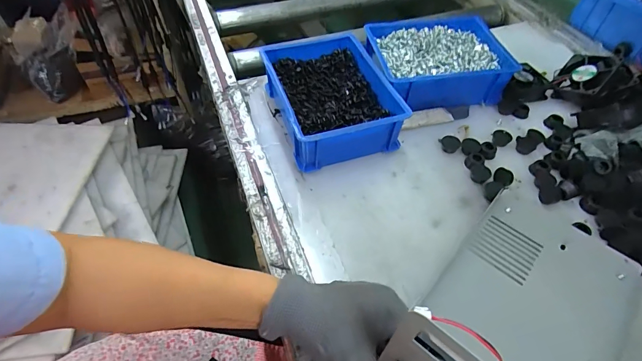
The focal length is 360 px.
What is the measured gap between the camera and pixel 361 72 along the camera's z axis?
0.521m

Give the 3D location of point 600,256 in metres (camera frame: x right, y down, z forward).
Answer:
(0.292, 0.080, 0.378)

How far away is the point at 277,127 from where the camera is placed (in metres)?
0.506

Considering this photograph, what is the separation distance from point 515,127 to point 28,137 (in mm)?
1191

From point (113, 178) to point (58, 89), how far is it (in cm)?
43.9

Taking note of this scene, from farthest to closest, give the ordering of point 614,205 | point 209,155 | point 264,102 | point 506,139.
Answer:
point 209,155 → point 264,102 → point 506,139 → point 614,205

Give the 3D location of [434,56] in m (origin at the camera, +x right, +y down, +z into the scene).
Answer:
(0.170, -0.185, 0.540)

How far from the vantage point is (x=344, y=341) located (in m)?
0.266

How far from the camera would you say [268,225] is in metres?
0.406

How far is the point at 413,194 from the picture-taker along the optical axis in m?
0.440

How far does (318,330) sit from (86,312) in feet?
0.633

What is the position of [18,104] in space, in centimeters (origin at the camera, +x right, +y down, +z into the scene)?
(-95.7, -24.0, 114.7)

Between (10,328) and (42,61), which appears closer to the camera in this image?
(10,328)

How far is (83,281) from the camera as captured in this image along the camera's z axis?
29.2 centimetres

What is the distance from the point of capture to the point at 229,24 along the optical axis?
744mm

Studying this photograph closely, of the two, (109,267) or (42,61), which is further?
(42,61)

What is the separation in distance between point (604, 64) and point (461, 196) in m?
0.305

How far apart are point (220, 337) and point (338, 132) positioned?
292 mm

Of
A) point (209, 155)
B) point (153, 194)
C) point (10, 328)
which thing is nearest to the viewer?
point (10, 328)

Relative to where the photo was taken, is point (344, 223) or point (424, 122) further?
point (424, 122)

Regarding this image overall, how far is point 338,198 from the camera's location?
1.426 feet

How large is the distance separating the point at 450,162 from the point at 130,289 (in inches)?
15.24

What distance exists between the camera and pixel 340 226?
41.1cm
